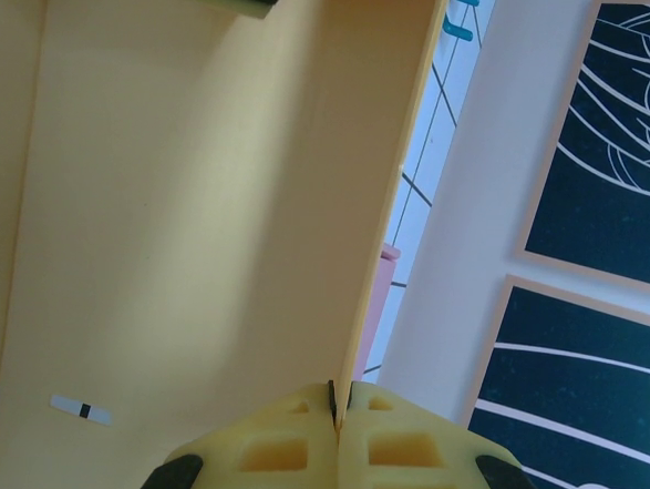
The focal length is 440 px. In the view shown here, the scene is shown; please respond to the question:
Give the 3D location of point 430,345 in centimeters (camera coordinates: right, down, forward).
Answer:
(12.9, 12.4, 53.5)

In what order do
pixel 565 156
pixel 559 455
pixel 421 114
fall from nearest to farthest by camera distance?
pixel 421 114 → pixel 559 455 → pixel 565 156

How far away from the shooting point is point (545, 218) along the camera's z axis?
504 millimetres

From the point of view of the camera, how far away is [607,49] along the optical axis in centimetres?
50.3

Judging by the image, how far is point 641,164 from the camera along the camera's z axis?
0.474 meters

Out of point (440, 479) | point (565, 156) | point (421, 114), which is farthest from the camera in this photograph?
point (565, 156)

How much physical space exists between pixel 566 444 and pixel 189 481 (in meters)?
0.529

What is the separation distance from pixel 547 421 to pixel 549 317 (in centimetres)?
11.4

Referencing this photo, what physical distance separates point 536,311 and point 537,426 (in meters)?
0.127

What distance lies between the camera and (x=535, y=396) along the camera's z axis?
0.484 m

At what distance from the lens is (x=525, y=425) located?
48.4 cm

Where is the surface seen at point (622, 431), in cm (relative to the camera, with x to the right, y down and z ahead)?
(31.0, 19.5, 44.8)

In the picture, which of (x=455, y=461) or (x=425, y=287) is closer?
(x=455, y=461)

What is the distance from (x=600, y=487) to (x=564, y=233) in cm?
27.0

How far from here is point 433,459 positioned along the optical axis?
0.217ft

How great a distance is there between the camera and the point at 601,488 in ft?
1.473

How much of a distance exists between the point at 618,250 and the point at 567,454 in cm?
22.8

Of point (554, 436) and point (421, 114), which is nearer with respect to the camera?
point (421, 114)

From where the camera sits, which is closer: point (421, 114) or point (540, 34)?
point (421, 114)

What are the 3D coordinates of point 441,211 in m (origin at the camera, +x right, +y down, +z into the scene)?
(0.142, -0.041, 0.536)

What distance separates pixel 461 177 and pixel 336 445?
0.517m

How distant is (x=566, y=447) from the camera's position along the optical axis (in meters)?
0.466

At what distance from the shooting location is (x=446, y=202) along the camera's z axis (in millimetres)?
538
